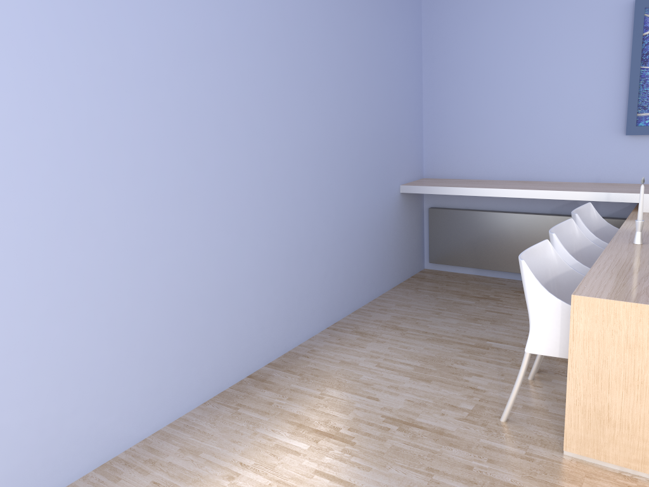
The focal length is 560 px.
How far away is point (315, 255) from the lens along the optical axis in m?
3.73

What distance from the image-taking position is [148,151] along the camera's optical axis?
8.39 feet

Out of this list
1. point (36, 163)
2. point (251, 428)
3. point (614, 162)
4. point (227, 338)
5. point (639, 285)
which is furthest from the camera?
point (614, 162)

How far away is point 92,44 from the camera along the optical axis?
7.49 feet

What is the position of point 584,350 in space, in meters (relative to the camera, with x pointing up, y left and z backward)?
(-0.43, -1.04, -2.26)

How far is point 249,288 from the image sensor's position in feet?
10.5

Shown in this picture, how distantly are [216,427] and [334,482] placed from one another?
0.73 metres

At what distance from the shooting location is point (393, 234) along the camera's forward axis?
464 centimetres

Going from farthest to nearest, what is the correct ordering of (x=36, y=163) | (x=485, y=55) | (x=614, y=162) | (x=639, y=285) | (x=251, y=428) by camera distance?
(x=485, y=55), (x=614, y=162), (x=251, y=428), (x=639, y=285), (x=36, y=163)

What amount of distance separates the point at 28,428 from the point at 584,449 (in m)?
2.25

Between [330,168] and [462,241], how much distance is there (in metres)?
1.65

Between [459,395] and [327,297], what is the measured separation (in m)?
1.26

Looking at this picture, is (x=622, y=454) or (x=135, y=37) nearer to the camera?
(x=622, y=454)

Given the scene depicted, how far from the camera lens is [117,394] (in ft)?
8.32

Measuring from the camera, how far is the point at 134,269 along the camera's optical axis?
255cm

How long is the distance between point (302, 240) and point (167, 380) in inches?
49.1

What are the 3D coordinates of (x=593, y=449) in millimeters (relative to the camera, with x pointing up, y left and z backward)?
(-852, -1111, -2321)

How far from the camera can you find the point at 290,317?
3.56 m

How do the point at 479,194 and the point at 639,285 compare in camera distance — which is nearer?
the point at 639,285

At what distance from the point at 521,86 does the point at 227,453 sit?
347cm

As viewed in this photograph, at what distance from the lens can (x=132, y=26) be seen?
2.43 m

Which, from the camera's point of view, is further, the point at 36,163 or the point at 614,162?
the point at 614,162

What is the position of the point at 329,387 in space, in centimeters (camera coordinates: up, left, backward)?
(-79, -3, -308)
